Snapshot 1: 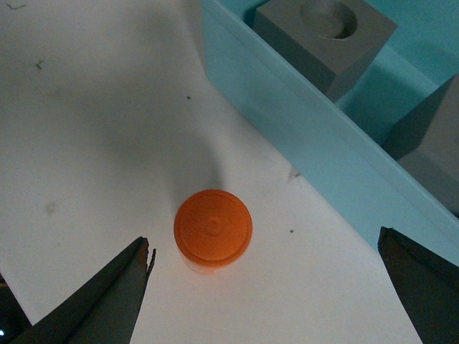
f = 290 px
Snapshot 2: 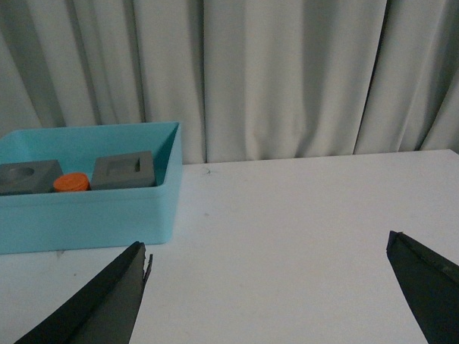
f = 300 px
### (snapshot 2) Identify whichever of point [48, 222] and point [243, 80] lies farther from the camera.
Point [243, 80].

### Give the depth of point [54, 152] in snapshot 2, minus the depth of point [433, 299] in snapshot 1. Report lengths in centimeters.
50.9 cm.

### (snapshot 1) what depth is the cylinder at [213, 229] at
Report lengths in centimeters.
~16.3 cm.

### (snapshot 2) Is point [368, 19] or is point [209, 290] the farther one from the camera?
Point [368, 19].

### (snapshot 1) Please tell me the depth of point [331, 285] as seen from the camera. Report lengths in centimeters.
~23.7 cm.

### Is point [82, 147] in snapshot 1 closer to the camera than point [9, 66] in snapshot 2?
Yes.

